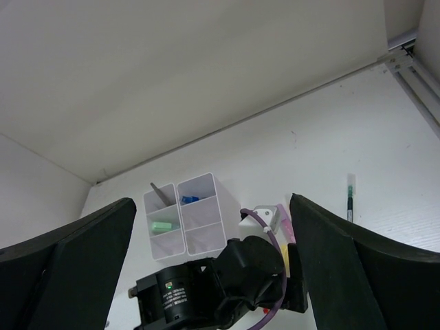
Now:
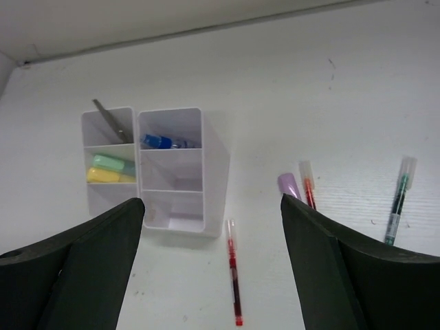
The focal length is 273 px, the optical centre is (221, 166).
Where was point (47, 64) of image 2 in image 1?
[113, 179]
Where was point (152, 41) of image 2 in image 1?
[180, 148]
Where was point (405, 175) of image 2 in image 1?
[350, 185]
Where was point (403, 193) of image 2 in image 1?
[351, 196]
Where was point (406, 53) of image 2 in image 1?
[335, 116]
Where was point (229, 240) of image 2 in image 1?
hidden
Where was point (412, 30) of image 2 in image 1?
[336, 103]
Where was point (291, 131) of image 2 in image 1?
[275, 179]
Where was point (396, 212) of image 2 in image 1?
[349, 209]
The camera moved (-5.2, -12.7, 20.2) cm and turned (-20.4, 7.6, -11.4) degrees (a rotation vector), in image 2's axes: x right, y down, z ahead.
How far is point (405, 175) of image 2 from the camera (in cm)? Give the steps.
Match in image 1: (350, 185)
Lens distortion: small
Corrected for the turn = (350, 185) rotated by (20.4, -7.6, 11.4) degrees = (314, 109)
Shift in x = 314 − 405 = -91 px
Pixels from centre = 314 − 221 = 93 px
Depth = (focal length × move right − pixels from centre × move ahead) ÷ shift = (273 × (-5.2) − 93 × 20.2) ÷ (-91) = (-1419.6 − 1878.6) ÷ (-91) = -3298.2 ÷ (-91) = 36.2 cm
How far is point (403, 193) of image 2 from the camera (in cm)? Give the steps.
Match in image 1: (351, 196)
Lens distortion: small
Corrected for the turn = (351, 196) rotated by (20.4, -7.6, 11.4) degrees = (311, 120)
Shift in x = 311 − 403 = -92 px
Pixels from centre = 311 − 221 = 90 px
Depth = (focal length × move right − pixels from centre × move ahead) ÷ shift = (273 × (-5.2) − 90 × 20.2) ÷ (-92) = (-1419.6 − 1818) ÷ (-92) = -3237.6 ÷ (-92) = 35.2 cm
